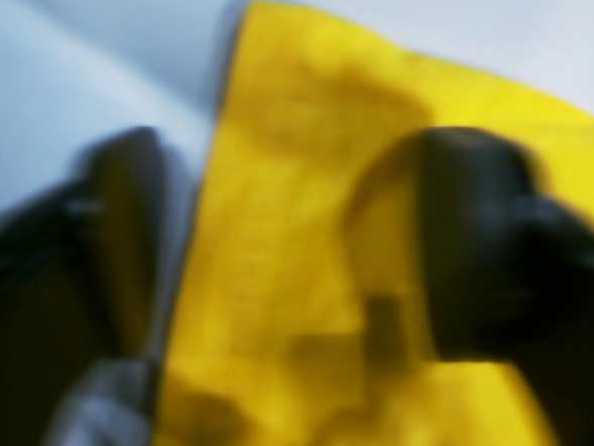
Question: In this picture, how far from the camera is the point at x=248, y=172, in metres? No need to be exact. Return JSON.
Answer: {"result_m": 0.12}

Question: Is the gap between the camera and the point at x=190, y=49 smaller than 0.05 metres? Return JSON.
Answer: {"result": false}

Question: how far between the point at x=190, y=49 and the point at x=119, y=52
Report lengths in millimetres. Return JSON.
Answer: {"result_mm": 16}

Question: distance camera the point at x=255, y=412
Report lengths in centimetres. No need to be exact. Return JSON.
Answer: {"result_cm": 11}

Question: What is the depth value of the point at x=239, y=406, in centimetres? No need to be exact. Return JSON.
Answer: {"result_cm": 11}

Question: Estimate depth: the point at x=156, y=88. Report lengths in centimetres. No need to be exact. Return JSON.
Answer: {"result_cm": 12}

